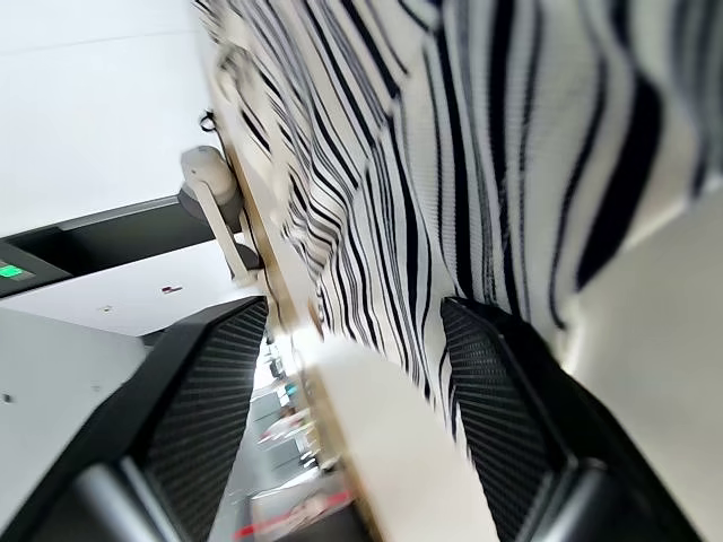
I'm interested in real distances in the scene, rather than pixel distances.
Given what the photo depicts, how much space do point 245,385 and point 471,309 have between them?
6.0 centimetres

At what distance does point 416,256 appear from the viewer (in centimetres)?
10.8

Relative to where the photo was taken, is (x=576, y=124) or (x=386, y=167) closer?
(x=576, y=124)

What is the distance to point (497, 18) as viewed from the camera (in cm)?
6.2

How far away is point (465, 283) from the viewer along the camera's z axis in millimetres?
92

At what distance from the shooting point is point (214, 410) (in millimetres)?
71

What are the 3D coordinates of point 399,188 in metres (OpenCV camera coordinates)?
(0.011, -0.031, 0.104)

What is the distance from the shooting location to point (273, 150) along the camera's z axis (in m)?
0.228

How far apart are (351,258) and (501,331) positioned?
0.096 meters

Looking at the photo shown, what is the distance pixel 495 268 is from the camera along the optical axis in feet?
0.267

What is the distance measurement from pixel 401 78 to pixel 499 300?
62 millimetres

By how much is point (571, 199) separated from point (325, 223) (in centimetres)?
12.7

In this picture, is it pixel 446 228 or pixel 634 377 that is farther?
pixel 446 228

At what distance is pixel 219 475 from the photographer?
74mm

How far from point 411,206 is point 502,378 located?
0.186 ft

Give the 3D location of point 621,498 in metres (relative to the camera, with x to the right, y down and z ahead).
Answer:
(0.034, 0.027, 0.045)

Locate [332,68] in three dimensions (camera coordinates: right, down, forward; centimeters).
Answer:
(-1.1, -7.4, 11.5)

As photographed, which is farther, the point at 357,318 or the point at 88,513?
the point at 357,318

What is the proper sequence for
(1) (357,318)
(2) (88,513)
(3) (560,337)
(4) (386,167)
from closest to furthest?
1. (2) (88,513)
2. (3) (560,337)
3. (4) (386,167)
4. (1) (357,318)

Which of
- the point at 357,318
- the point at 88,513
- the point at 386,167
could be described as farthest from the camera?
the point at 357,318

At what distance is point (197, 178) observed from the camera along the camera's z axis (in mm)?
654

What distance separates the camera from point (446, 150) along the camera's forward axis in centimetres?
8.3

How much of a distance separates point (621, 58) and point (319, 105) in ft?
0.365
